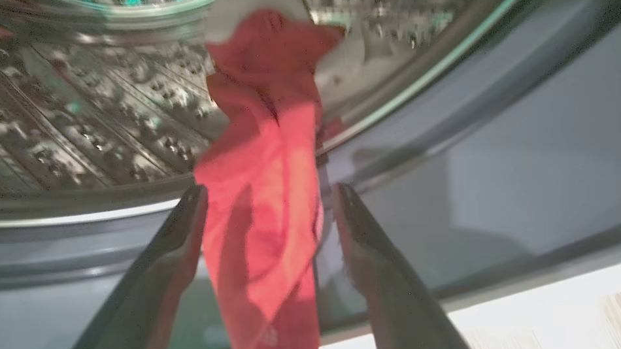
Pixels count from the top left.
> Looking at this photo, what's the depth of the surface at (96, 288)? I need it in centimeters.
15.1 centimeters
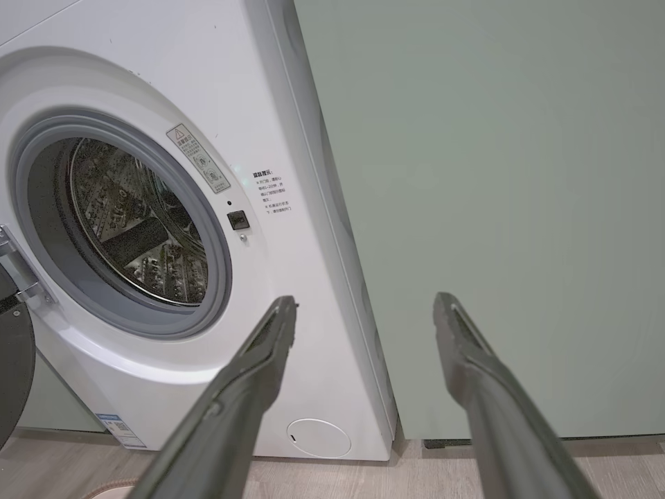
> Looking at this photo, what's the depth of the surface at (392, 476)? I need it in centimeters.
56.2 centimeters
